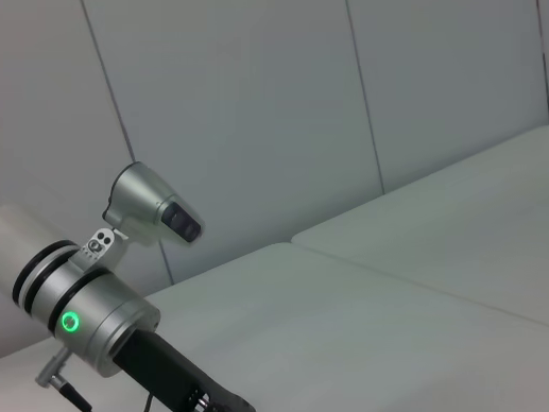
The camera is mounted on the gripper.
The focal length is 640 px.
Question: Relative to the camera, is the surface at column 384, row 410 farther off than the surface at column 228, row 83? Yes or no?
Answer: no

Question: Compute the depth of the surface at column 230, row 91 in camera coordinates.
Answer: The surface at column 230, row 91 sits about 37.4 in away.

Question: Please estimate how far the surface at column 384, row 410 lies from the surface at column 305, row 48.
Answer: Somewhere around 24.5 in.

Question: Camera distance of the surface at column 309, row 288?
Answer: Roughly 31.1 in.

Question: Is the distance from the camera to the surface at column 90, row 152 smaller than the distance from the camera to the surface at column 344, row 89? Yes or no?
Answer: yes

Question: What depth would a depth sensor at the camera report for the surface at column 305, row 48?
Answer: Roughly 38.8 in from the viewpoint.

